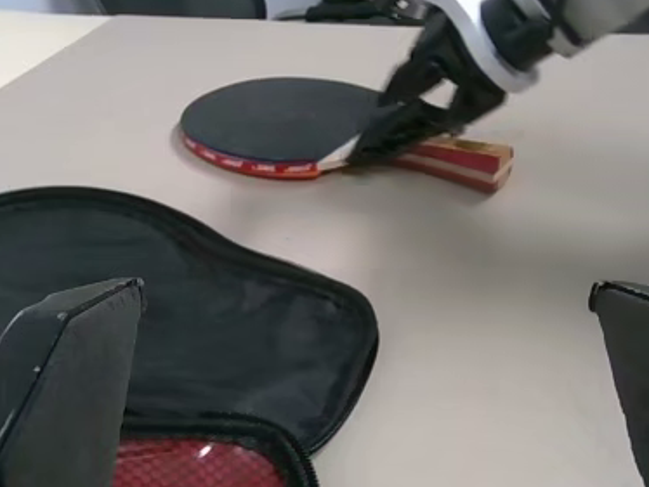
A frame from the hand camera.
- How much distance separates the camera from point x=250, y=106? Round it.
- 53 centimetres.
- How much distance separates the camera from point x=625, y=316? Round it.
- 10 centimetres.
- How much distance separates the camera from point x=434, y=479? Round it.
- 26 centimetres.
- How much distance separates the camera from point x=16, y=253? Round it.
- 36 centimetres.
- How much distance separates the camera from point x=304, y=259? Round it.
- 38 centimetres.
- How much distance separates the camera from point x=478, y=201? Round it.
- 42 centimetres.
